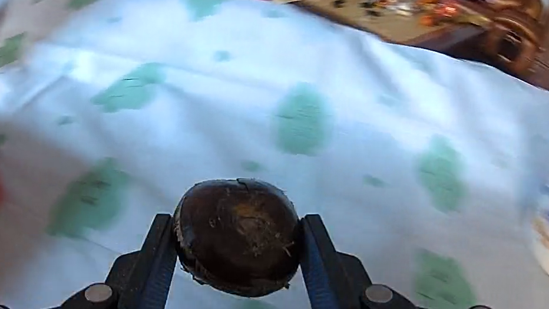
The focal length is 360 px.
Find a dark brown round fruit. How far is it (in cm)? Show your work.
Pixel: (238, 239)
Edges: (177, 240), (300, 236)
Apparent size = √((300 − 177)² + (240 − 236)²) = 123 px
Real size ≈ 3.7 cm
Distance = focal length × real size / apparent size = 360 × 3.7 / 123 = 10.8 cm
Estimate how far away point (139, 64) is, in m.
0.31
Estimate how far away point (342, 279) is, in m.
0.08
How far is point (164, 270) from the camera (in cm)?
9.7
